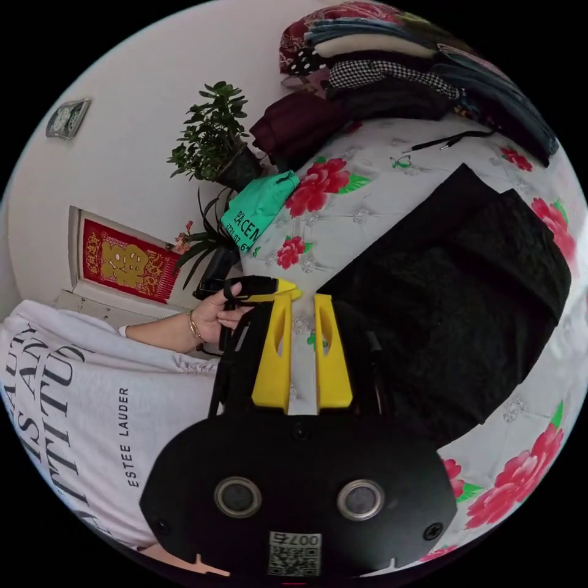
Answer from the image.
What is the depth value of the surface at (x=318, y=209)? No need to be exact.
0.40 m

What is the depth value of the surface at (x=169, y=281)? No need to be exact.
1.56 m

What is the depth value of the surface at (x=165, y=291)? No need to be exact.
1.60 m

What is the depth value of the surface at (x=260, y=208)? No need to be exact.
0.49 m

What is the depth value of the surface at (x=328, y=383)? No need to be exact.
0.07 m

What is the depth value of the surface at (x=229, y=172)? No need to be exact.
0.59 m

